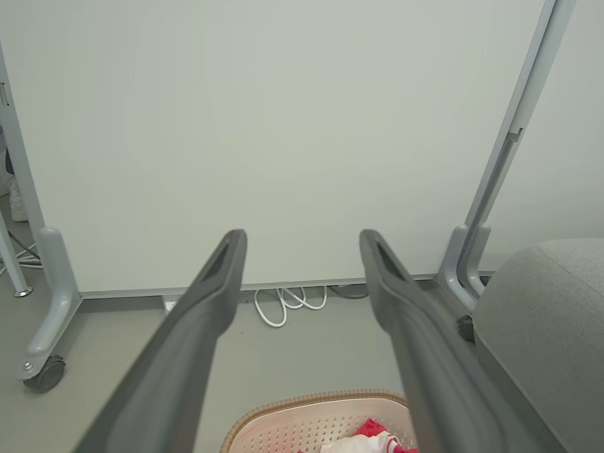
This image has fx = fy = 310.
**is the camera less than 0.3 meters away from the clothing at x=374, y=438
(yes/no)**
No.

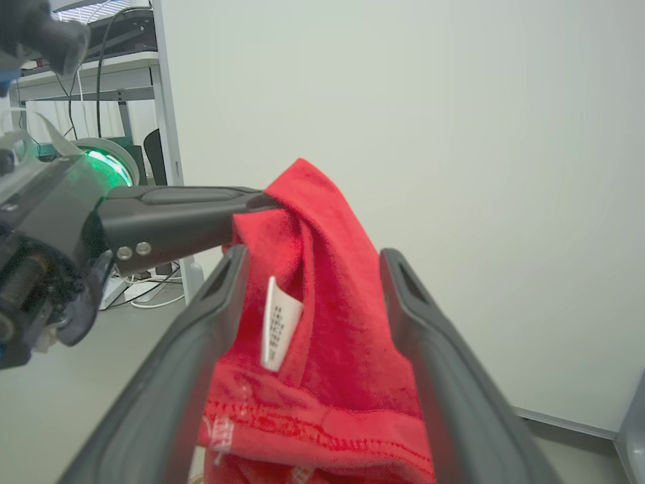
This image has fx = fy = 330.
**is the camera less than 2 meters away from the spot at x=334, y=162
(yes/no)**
Yes.

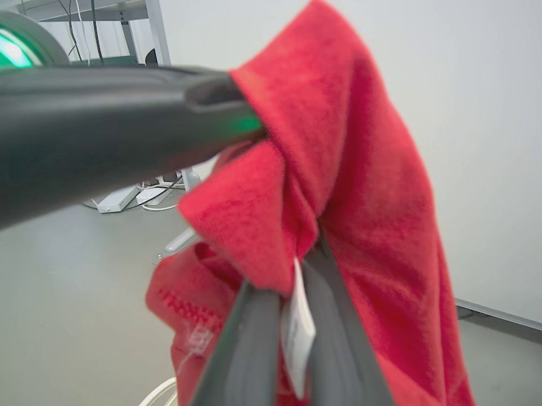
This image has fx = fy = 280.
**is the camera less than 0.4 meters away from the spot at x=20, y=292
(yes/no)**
No.

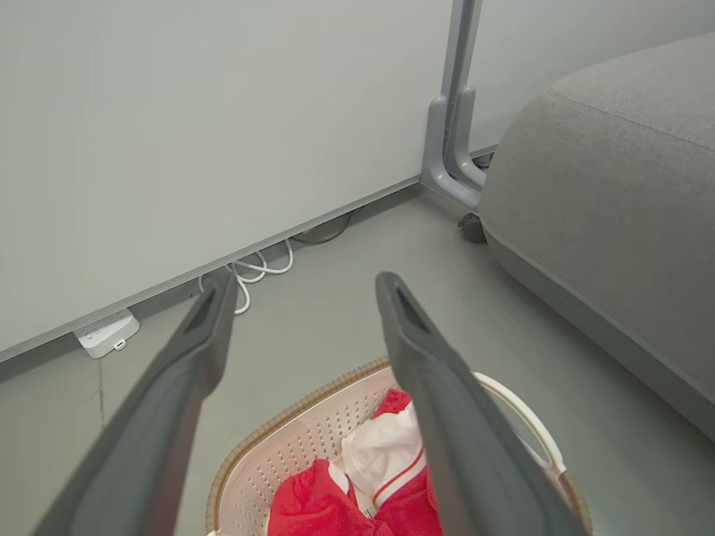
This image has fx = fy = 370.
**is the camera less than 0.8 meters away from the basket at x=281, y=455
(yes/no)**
Yes.

